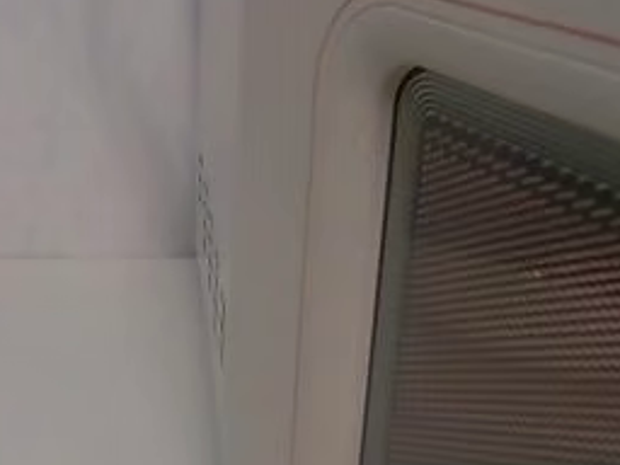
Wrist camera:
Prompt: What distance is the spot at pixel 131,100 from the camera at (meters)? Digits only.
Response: 0.533

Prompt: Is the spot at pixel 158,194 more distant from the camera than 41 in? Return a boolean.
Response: false

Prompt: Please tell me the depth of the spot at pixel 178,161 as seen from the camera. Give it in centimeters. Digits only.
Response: 55.4

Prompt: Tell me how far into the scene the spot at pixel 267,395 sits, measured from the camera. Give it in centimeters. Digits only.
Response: 26.6

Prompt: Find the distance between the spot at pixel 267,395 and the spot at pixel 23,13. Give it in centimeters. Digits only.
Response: 31.8

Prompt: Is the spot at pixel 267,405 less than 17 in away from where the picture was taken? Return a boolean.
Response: true

